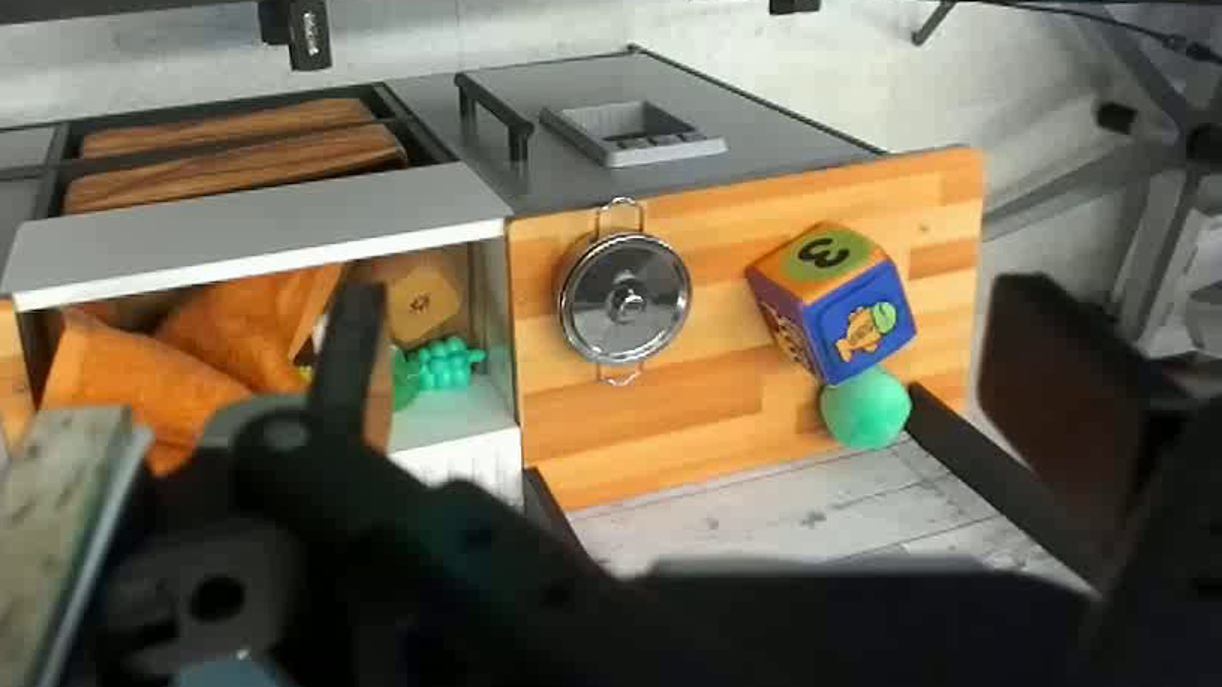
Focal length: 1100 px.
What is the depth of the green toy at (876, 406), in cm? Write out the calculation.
True span: about 6.4 cm
Edge pixels: (829, 428), (907, 393)
Span in pixels = sqrt((907 - 829)^2 + (428 - 393)^2) = 85 px
Distance = focal length * true span / span in pixels = 1100 * 6.4 / 85 = 82.8 cm
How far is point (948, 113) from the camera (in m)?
1.502
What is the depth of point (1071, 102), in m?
1.555
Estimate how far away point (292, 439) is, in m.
0.113
